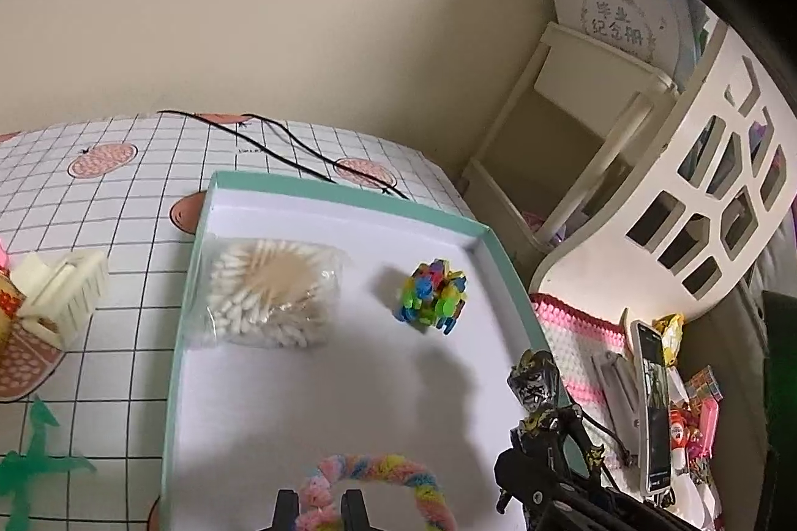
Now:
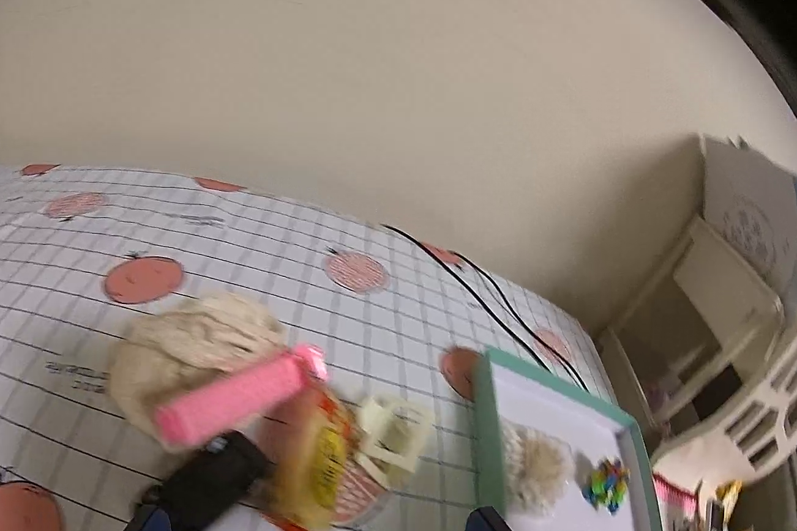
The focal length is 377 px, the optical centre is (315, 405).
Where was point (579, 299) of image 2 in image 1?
[424, 131]
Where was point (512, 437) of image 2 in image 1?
[228, 254]
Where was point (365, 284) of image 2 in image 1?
[107, 167]
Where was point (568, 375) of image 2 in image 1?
[388, 196]
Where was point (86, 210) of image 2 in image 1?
out of view
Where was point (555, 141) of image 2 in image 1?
out of view
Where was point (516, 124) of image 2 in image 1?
out of view
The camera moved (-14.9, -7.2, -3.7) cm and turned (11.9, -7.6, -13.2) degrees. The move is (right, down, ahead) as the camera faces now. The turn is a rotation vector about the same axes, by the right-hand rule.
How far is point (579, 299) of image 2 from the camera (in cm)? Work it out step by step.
Same point in image 1: (424, 131)
Lens distortion: too large to triangulate
Depth by eye ≈ 48.4 cm
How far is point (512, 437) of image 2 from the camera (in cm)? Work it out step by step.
Same point in image 1: (228, 254)
Lens distortion: too large to triangulate
Depth by eye ≈ 24.7 cm
